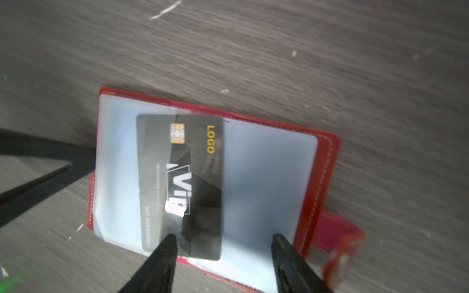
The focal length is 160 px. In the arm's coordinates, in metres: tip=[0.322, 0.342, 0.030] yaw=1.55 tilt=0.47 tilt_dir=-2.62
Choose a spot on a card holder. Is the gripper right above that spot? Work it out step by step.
Card holder: pixel (327, 162)
Going straight down, the gripper lands at: (231, 236)
Error right in the picture ≈ 0.052 m
Error up in the picture ≈ 0.043 m
Picture right, in the arm's axes = (cos(yaw), sin(yaw)) = (cos(1.55), sin(1.55)) = (0.021, 1.000)
Picture up, in the arm's axes = (-sin(yaw), cos(yaw)) = (-1.000, 0.021)
Move = error right × picture right + error up × picture up = 0.052 × (0.021, 1.000) + 0.043 × (-1.000, 0.021) = (-0.042, 0.053) m
Goal = tip + move = (0.322, 0.342) + (-0.042, 0.053) = (0.280, 0.395) m
Length of the move = √((-0.042)² + 0.053²) = 0.068 m
Lined up (within 0.02 m)? 0.068 ≥ 0.02, so no
